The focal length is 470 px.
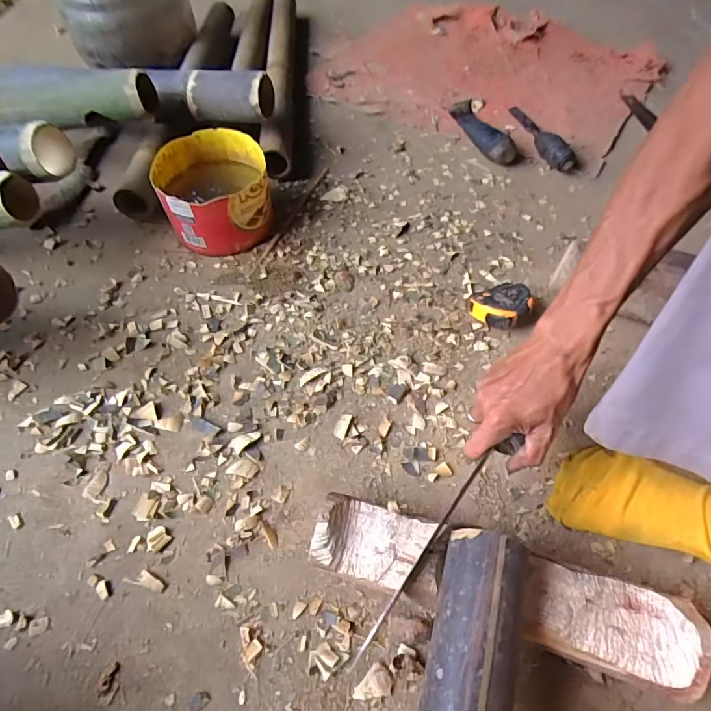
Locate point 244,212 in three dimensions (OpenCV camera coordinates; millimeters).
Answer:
(-146, -188, 613)

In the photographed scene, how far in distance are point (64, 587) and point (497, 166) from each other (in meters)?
0.774

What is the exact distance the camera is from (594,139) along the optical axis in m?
0.769

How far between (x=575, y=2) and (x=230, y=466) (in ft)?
4.300

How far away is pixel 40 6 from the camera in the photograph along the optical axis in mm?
1181

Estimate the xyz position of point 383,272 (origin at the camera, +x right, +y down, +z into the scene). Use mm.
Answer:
(38, -113, 636)

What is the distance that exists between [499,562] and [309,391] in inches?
10.77

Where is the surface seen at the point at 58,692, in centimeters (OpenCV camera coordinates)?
(-23.9, 27.2, 37.7)

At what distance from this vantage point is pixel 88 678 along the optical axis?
0.382 meters

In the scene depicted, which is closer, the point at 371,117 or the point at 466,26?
the point at 371,117

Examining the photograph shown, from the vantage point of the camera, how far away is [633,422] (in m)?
0.334

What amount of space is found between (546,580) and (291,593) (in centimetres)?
21.9

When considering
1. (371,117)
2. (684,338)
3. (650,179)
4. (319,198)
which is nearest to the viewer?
(684,338)

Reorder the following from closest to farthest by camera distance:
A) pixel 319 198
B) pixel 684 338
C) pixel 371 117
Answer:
pixel 684 338 → pixel 319 198 → pixel 371 117

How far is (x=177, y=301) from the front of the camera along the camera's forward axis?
610 mm

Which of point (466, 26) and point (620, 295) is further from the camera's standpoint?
point (466, 26)

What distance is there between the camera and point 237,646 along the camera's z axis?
39.8 centimetres

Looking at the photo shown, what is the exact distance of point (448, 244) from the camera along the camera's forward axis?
66.2 centimetres

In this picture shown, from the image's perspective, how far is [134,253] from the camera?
66.8 centimetres

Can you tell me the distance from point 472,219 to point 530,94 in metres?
0.347

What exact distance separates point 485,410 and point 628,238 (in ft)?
0.549

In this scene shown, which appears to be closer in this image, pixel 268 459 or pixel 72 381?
pixel 268 459

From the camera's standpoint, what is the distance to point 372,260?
0.648 metres
